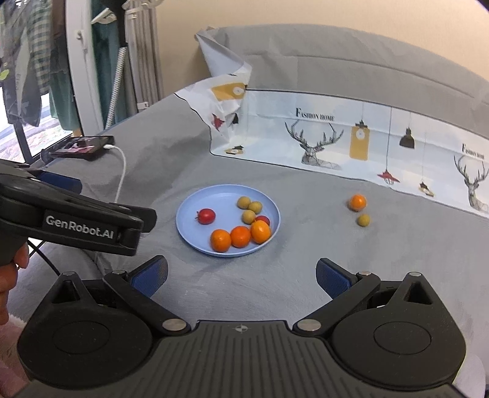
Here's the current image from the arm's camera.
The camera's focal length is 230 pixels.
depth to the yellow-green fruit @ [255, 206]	18.0 inches.
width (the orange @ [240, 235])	1.3 inches.
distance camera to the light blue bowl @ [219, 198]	19.4 inches.
